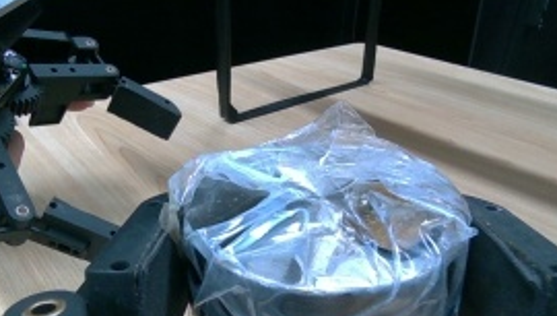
<question>Pixel (40,21) vs pixel (293,1), which is nearer the lens?</question>
<answer>Pixel (40,21) is closest.</answer>
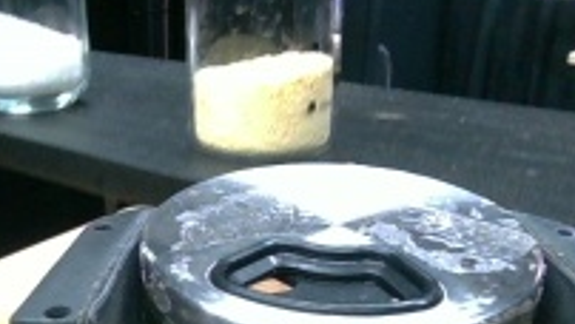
<question>Pixel (522,265) vs pixel (323,143), which is nearer the lens?</question>
<answer>Pixel (522,265) is closest.</answer>
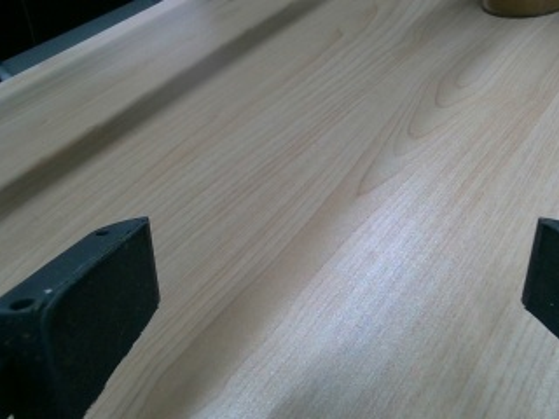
<question>Pixel (186,72) vs pixel (358,184), which is nearer the lens?</question>
<answer>Pixel (358,184) is closest.</answer>
